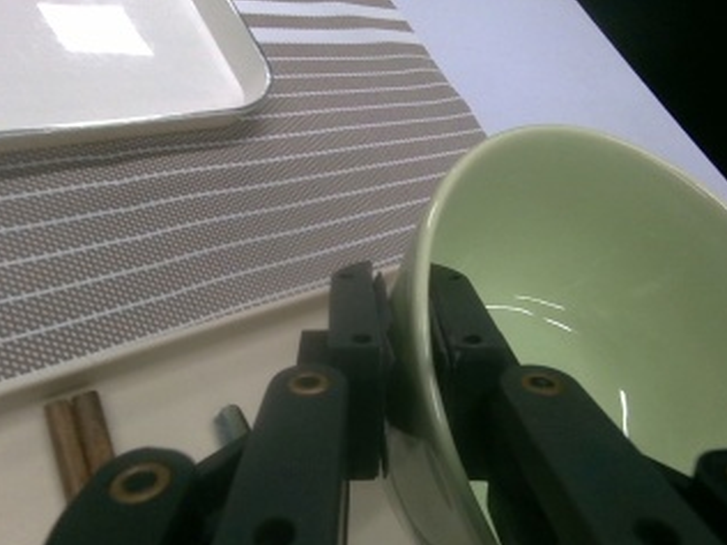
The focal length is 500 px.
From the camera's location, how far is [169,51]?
0.759 feet

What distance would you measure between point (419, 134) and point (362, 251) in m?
0.099

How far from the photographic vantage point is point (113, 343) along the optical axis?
159 millimetres

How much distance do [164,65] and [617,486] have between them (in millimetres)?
241

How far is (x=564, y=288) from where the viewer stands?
167 mm

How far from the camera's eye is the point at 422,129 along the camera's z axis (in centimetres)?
29.2

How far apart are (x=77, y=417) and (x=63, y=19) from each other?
17.7 cm

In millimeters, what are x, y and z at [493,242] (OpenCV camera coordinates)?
(42, -10, 164)

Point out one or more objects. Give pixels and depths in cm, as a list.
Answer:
- bowl [640, 318]: 15.6 cm

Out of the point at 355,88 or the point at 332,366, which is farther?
the point at 355,88

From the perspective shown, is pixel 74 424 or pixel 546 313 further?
pixel 546 313

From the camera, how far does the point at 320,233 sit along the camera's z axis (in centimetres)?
22.1

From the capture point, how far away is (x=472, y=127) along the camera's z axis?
0.317 m

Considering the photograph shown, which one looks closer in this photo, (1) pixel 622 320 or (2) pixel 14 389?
(2) pixel 14 389

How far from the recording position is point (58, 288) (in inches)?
6.27

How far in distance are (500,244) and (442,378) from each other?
97 mm

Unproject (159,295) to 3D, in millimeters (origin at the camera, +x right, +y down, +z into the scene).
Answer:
(-72, 8, 174)

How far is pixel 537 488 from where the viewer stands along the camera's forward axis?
0.182ft
